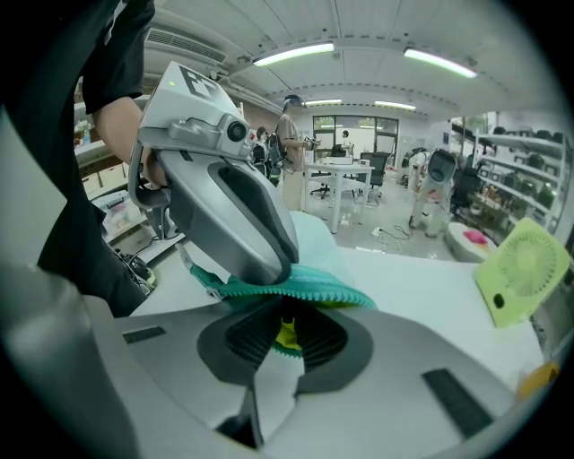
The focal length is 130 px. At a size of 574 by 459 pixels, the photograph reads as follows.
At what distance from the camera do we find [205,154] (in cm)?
10.9

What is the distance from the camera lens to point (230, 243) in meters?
0.096

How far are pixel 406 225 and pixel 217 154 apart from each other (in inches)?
94.35

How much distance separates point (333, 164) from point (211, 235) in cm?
182.8

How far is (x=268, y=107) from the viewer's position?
3450mm

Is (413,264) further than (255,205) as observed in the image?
Yes

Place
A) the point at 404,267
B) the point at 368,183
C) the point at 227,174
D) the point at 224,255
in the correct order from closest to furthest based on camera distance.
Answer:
1. the point at 224,255
2. the point at 227,174
3. the point at 404,267
4. the point at 368,183

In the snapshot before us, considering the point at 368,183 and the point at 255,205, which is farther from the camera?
the point at 368,183

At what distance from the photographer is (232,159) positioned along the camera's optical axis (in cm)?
12.9

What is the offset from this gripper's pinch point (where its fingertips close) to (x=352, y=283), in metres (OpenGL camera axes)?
(0.100, -0.029, -0.075)

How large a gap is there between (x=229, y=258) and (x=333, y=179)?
6.459 feet

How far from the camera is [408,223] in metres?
1.706

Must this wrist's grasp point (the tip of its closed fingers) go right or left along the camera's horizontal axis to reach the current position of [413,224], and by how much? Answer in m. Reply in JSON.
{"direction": "right", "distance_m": 1.890}

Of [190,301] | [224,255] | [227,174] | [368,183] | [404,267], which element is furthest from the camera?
[368,183]

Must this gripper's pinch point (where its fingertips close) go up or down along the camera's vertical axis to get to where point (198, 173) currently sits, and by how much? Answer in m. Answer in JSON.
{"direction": "up", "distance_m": 0.100}

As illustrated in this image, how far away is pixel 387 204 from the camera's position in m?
2.397

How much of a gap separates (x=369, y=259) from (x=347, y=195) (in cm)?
310.4

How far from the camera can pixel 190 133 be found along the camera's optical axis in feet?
0.326

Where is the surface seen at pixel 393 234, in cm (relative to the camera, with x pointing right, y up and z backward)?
(134.2, -8.4, -151.0)

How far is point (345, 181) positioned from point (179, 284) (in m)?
1.883

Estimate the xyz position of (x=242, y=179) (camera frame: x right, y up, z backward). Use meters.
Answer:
(-0.045, 0.047, -0.124)

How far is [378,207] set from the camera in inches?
89.81

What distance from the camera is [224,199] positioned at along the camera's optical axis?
0.100 m

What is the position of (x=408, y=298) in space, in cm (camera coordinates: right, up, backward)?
(17.0, -10.1, -14.5)

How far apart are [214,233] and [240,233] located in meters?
0.021

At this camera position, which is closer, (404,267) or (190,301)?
(190,301)

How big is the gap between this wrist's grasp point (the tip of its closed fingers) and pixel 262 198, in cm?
8.3
